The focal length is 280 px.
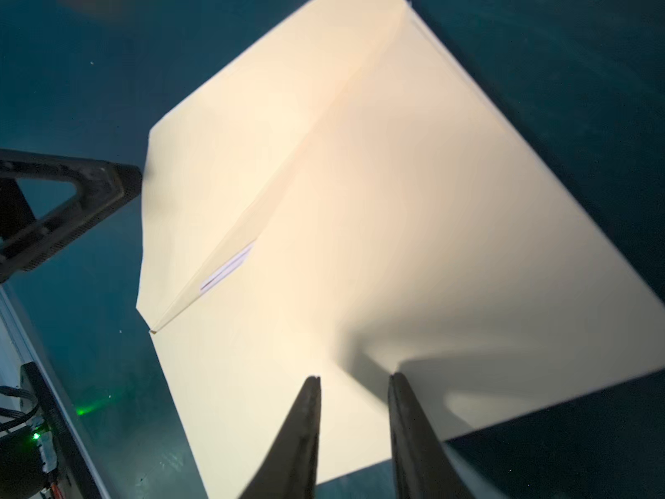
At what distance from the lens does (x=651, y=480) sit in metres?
0.067

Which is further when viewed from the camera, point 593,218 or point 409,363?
point 409,363

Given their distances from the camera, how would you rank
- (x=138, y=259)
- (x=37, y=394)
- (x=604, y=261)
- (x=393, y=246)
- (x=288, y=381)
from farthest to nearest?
(x=37, y=394) > (x=138, y=259) > (x=288, y=381) > (x=393, y=246) > (x=604, y=261)

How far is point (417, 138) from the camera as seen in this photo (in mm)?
84

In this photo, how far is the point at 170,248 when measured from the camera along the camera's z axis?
0.168m

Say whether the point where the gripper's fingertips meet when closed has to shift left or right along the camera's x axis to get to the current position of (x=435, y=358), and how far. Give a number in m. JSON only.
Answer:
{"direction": "right", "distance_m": 0.027}

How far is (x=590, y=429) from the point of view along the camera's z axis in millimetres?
72

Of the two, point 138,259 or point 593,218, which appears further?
point 138,259

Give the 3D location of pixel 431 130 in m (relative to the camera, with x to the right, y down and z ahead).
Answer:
(0.030, -0.034, 0.082)

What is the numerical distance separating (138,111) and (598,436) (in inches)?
9.99

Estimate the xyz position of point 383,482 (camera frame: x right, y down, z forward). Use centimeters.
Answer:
(2.0, 8.3, 11.0)

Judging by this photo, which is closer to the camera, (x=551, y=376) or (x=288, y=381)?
(x=551, y=376)

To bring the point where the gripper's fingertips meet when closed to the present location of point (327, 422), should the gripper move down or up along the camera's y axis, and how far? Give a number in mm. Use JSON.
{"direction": "down", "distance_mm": 20}

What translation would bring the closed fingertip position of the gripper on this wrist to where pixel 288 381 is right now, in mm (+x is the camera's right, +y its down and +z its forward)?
(-25, 8, 30)

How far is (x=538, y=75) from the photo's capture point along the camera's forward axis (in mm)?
69

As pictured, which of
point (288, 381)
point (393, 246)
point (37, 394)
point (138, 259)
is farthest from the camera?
point (37, 394)

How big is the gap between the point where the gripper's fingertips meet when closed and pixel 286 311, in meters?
0.043

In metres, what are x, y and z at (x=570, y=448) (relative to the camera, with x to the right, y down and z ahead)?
(0.065, 0.051, 0.075)

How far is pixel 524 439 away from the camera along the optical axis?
0.081 m

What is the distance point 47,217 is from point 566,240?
0.724 feet

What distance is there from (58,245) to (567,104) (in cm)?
22.4

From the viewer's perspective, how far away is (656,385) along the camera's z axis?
0.211ft

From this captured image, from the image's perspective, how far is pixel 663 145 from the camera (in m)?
0.058

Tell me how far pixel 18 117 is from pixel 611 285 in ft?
1.682

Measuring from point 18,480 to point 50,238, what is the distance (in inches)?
11.44

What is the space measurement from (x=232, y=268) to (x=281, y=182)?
5.0cm

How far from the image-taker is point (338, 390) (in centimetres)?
11.3
